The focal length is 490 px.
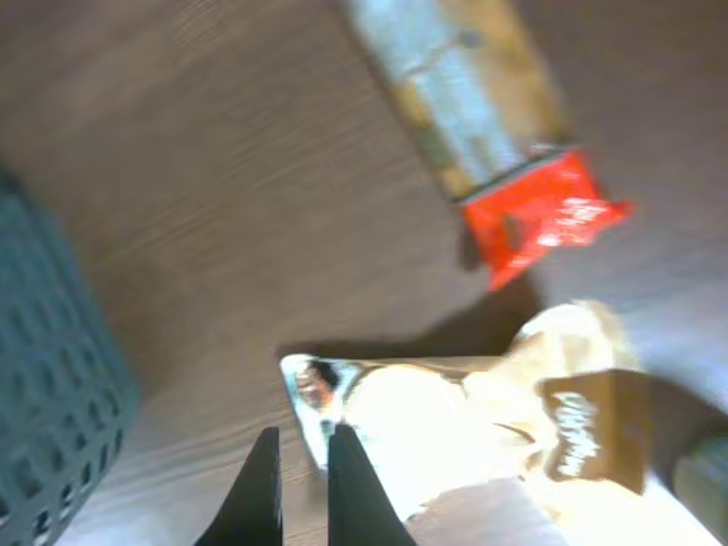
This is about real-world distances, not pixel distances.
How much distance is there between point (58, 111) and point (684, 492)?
50.2 centimetres

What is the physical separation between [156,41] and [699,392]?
43.4 cm

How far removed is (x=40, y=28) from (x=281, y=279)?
0.25 m

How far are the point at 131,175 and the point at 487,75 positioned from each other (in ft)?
0.80

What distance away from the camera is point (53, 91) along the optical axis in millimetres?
329

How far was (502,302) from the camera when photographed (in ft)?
1.12

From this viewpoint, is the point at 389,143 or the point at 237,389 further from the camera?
the point at 237,389

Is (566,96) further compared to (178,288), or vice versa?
(178,288)

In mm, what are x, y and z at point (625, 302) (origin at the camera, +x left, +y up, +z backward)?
(-170, -19, -339)

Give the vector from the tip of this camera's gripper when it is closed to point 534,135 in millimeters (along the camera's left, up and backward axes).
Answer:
(-103, 110, -185)

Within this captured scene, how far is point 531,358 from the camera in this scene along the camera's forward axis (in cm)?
30.5

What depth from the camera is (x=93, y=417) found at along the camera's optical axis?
0.954 feet

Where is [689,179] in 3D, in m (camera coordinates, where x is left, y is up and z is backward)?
(-0.202, 0.058, -0.327)

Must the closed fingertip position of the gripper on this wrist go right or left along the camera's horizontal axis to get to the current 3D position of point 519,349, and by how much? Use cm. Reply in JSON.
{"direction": "right", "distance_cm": 10.3}

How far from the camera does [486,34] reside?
280 mm

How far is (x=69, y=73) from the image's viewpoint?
327mm

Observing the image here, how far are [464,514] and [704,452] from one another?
0.16 m

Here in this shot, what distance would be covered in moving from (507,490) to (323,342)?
16.9 centimetres

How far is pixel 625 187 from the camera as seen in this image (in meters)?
0.33

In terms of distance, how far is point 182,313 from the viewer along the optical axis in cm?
34.9

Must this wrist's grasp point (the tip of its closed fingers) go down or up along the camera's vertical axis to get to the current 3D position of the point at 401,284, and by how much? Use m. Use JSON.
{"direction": "up", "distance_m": 0.027}

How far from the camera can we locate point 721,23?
0.31 m

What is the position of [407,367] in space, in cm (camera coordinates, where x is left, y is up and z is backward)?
(-2.7, -6.2, -32.8)

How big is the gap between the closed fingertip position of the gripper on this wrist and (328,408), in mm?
252
